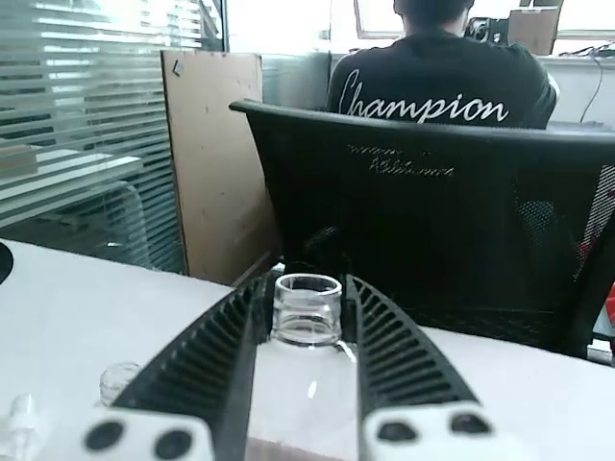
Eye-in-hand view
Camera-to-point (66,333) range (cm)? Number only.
42.1
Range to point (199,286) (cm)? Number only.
52.0
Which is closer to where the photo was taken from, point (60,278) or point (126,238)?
point (60,278)
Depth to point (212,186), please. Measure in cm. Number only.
124.8
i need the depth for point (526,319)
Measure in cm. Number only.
59.1
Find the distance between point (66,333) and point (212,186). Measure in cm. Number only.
85.9
